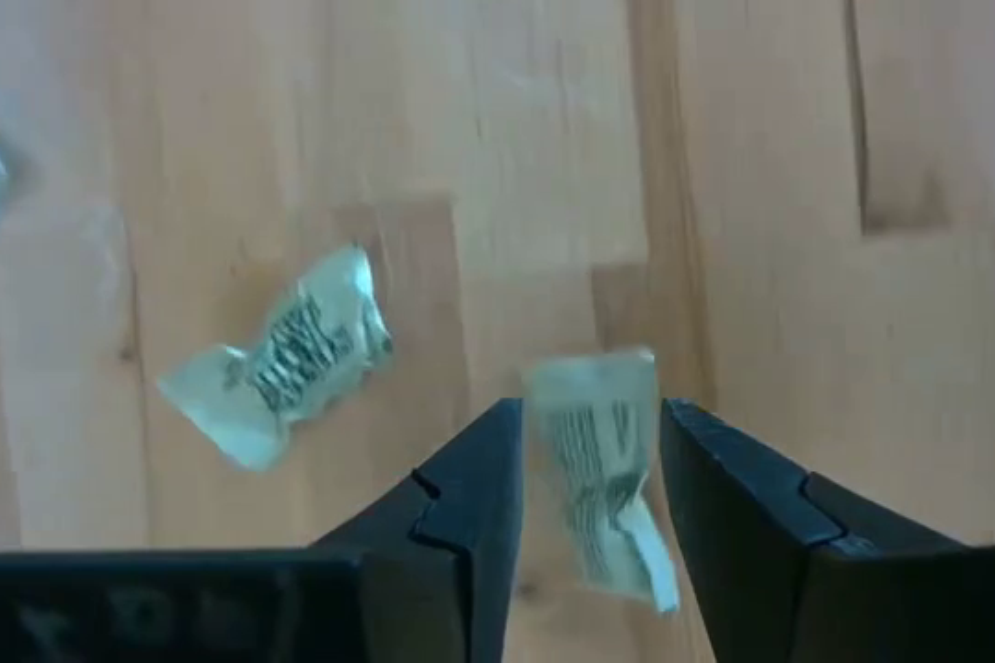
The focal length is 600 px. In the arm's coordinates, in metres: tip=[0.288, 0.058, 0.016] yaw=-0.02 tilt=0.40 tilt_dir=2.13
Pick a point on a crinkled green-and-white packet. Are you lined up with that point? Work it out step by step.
Crinkled green-and-white packet: at (249, 389)
Where the gripper would land: (620, 411)
Offset right in the image: about -0.084 m
Offset up in the image: about 0.003 m
Image right, in the arm's axes = (cos(yaw), sin(yaw)) = (cos(-0.02), sin(-0.02)) = (1.000, -0.020)
Image up, in the arm's axes = (-sin(yaw), cos(yaw)) = (0.020, 1.000)
Move = offset right * image right + offset up * image up = -0.084 * (1.000, -0.020) + 0.003 * (0.020, 1.000) = (-0.084, 0.005) m
New position = tip + move = (0.288, 0.058) + (-0.084, 0.005) = (0.204, 0.063) m
Length of the move = sqrt((-0.084)^2 + 0.005^2) = 0.084 m
Lined up (within 0.02 m)? 0.084 >= 0.02, so no
